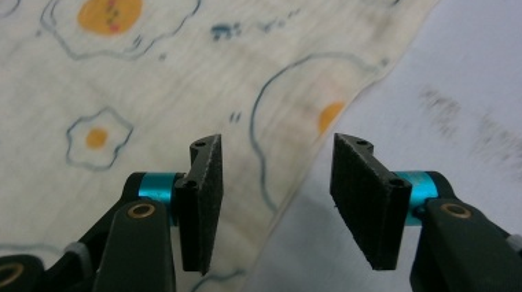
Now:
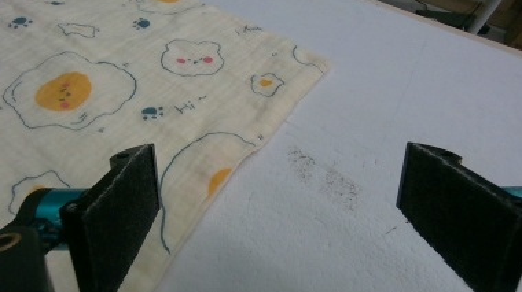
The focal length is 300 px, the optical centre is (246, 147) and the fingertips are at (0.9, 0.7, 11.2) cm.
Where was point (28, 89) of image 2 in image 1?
[68, 9]
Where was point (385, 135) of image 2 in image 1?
out of view
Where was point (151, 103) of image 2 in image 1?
[224, 19]
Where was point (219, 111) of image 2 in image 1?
[321, 28]
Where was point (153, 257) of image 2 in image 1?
[256, 216]
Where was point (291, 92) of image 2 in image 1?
out of view
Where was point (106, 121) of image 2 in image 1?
[167, 44]
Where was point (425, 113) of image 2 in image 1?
out of view
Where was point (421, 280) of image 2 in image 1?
out of view
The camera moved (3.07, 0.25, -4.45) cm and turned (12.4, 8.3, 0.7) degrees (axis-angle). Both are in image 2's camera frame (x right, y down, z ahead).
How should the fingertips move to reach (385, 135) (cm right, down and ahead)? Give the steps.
Match in image 1: out of view, so can't triangulate
Depth ≈ 21.5 cm
Right of the camera = (x − centre x) × depth / focal length = (385 − 246) × 21.5 / 300 = 10.0 cm
Down from the camera = (y − centre y) × depth / focal length = (135 − 147) × 21.5 / 300 = -0.9 cm
Offset = (right, down, depth) − fingertips = (10.0, -0.9, 21.5) − (0.9, 0.7, 11.2) = (9.1, -1.6, 10.3) cm
Between the fingers? no
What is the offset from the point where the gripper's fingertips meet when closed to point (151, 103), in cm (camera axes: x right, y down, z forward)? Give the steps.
Match in image 1: (224, 19)
Lens distortion: small
Corrected for the turn = (224, 19) rotated by (-12.4, -8.3, -0.7) degrees = (181, 89)
Parallax in x = 181 − 151 = 30 px
Pixels from centre = 181 − 246 = -65 px
Depth = (focal length × move right − pixels from centre × move ahead) / parallax = (300 × 3.07 − (-65) × (-4.45)) / 30 = (921 − 289.25) / 30 = 631.75 / 30 = 21.1 cm
Right of the camera = (x − centre x) × depth / focal length = (151 − 246) × 21.1 / 300 = -6.7 cm
Down from the camera = (y − centre y) × depth / focal length = (103 − 147) × 21.1 / 300 = -3.1 cm
Offset = (right, down, depth) − fingertips = (-6.7, -3.1, 21.1) − (0.9, 0.7, 11.2) = (-7.6, -3.8, 9.9) cm
Between the fingers? no
